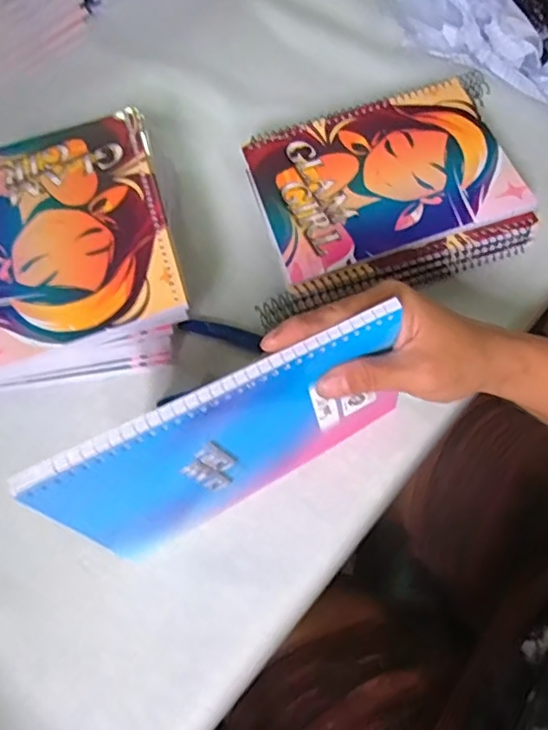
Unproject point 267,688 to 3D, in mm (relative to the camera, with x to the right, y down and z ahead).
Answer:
(-2, 242, 485)

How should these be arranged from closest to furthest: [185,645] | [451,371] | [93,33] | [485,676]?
[451,371] → [185,645] → [485,676] → [93,33]

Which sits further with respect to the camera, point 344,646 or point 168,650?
point 344,646

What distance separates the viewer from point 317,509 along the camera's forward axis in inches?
15.72

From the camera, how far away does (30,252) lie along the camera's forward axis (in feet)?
1.409

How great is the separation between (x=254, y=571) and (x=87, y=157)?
325mm

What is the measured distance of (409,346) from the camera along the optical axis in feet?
1.013

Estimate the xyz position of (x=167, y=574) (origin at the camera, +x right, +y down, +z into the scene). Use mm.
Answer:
(-65, 129, 400)

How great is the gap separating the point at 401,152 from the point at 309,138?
7.7 centimetres

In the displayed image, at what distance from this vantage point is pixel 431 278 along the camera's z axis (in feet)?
1.454

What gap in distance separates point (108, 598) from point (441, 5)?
57.9 cm

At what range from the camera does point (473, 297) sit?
44.4 cm

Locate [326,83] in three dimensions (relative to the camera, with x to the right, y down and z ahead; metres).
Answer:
(0.053, -0.281, 0.557)

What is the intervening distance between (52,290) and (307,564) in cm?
24.8

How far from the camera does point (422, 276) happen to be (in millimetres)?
440

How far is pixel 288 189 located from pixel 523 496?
0.319m

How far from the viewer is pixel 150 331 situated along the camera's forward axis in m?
0.419

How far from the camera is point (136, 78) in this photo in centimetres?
60.8

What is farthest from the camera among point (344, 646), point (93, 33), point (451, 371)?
point (93, 33)

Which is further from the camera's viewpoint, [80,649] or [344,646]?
[344,646]

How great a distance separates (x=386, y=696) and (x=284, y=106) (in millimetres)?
517

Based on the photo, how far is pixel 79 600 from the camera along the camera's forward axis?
0.404m

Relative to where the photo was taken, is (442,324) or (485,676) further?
(485,676)
